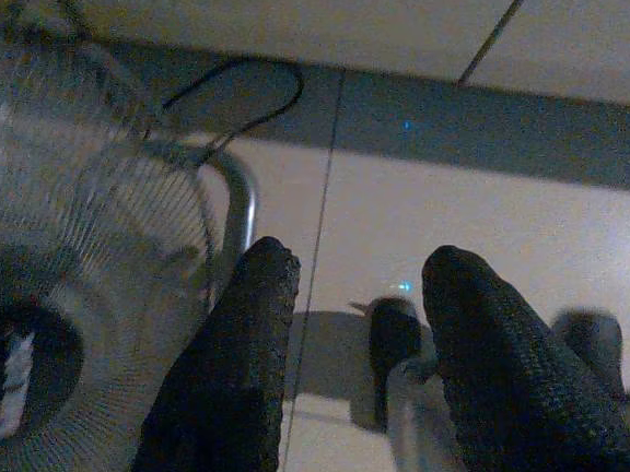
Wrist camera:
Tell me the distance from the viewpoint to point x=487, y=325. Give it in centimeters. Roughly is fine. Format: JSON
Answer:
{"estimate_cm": 7}
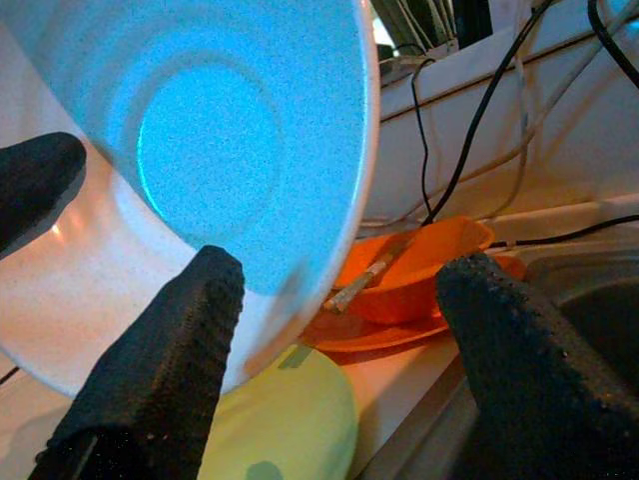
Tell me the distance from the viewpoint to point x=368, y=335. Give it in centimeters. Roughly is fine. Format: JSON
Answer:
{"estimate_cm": 36}
